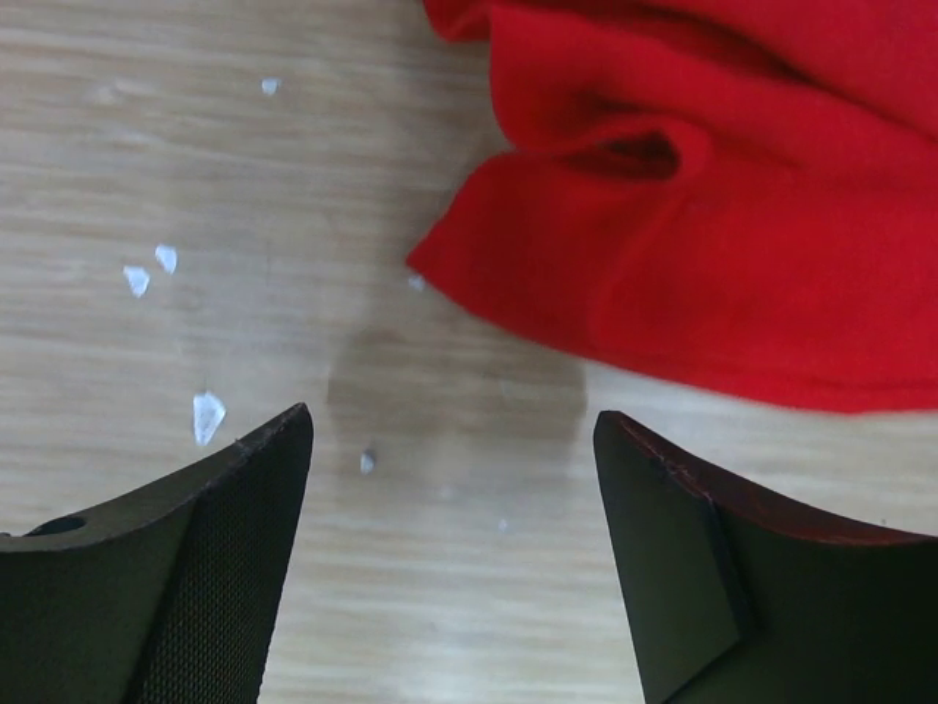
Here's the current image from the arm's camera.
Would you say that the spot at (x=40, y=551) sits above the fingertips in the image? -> no
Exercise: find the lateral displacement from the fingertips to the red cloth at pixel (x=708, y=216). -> right by 2.5 inches
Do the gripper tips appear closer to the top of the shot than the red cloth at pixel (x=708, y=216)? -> no
